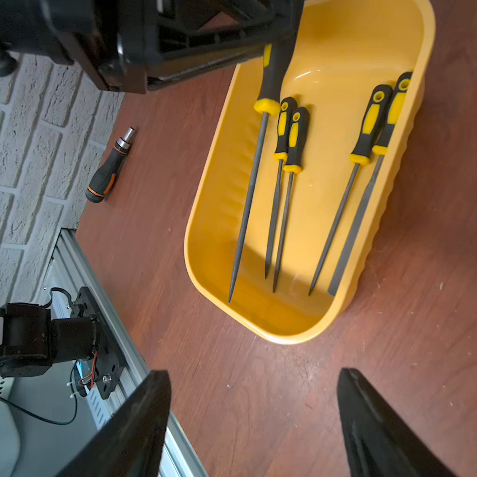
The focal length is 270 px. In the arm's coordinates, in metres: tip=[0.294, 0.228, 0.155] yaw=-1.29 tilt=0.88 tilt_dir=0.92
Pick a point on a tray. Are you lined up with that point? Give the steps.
Tray: pixel (361, 40)
Where the gripper would land if it went straight down: (364, 337)
Error right in the picture ~ 0.021 m
Error up in the picture ~ 0.224 m
Picture right, in the arm's axes = (cos(yaw), sin(yaw)) = (cos(-1.29), sin(-1.29)) = (0.277, -0.961)
Picture up, in the arm's axes = (-sin(yaw), cos(yaw)) = (0.961, 0.277)
Move = error right * picture right + error up * picture up = 0.021 * (0.277, -0.961) + 0.224 * (0.961, 0.277) = (0.221, 0.042) m
New position = tip + move = (0.294, 0.228) + (0.221, 0.042) = (0.515, 0.270) m
Length of the move = sqrt(0.221**2 + 0.042**2) = 0.225 m
Lined up (within 0.02 m)? 0.225 >= 0.02, so no
